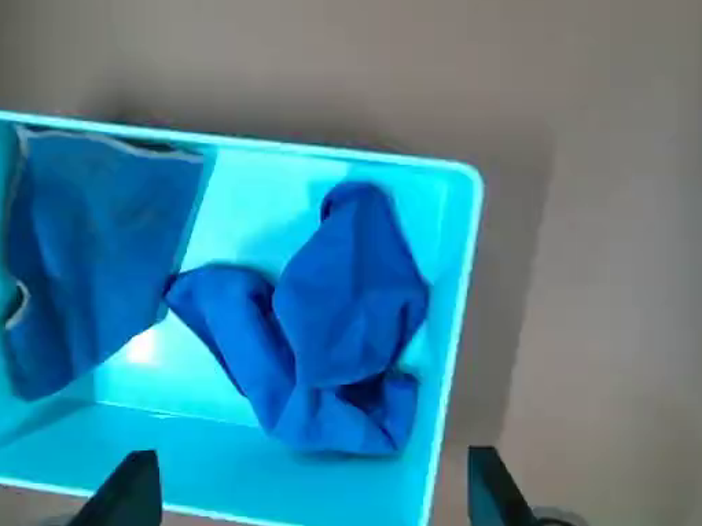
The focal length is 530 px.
Q1. Depth estimate for the point at (541, 249), please.
A1. Close to 39.0 centimetres.

Q2. Quick one: the point at (463, 298) nearer the lens than the point at (324, 348)? Answer yes or no.
A2. Yes

Q3. Let me know the depth of the point at (590, 228).
A3. 38.5 centimetres or so.

